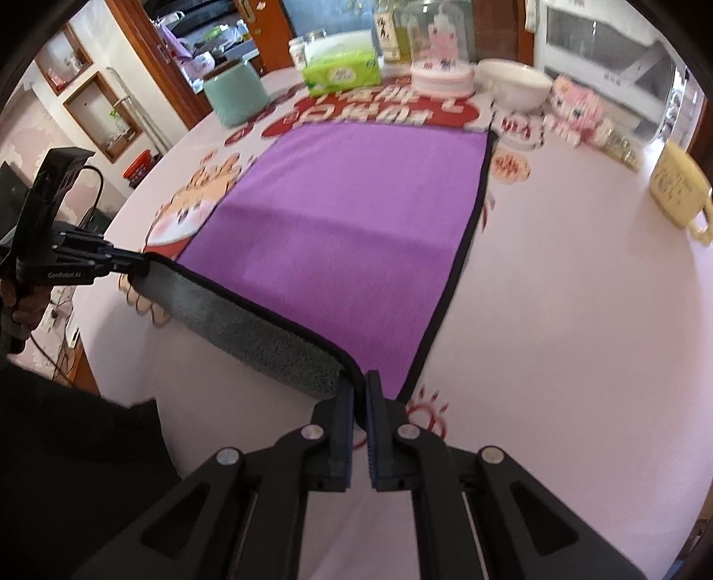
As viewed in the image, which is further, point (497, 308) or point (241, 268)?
point (241, 268)

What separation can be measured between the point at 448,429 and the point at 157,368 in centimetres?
27.7

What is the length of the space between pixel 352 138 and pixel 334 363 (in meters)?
0.282

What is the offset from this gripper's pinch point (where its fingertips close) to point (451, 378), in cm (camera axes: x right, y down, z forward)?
(6.0, 1.1, 3.7)

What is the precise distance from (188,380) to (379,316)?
18.2 centimetres

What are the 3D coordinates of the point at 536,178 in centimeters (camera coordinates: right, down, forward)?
(18.7, -13.4, 21.7)

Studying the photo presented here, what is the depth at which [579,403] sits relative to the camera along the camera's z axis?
13.5 cm

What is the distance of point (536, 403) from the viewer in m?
0.145

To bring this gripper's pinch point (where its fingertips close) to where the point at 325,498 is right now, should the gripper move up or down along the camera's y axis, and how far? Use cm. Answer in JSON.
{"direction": "down", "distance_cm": 9.3}

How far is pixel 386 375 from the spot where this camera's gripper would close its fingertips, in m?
0.049

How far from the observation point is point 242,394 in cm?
19.3

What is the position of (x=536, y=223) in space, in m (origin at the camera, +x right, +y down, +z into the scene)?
(0.159, -0.073, 0.196)

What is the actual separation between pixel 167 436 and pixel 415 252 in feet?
0.920

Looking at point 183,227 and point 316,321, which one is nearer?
point 316,321

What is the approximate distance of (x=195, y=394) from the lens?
20.2 cm

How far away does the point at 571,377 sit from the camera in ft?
0.472

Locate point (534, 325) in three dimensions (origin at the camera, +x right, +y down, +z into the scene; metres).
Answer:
(0.126, 0.013, 0.166)

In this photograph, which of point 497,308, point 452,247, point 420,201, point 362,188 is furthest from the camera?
point 362,188

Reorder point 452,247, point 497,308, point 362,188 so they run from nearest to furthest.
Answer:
1. point 497,308
2. point 452,247
3. point 362,188

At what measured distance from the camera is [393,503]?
0.462ft

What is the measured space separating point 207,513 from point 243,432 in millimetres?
158

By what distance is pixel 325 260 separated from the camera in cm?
22.0

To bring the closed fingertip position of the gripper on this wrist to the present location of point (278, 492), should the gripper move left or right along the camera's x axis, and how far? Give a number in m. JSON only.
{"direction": "left", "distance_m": 0.019}

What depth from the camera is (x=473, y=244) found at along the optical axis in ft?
0.662

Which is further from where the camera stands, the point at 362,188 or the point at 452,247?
the point at 362,188

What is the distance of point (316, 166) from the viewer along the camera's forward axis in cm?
27.7

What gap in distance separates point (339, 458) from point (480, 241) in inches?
7.69
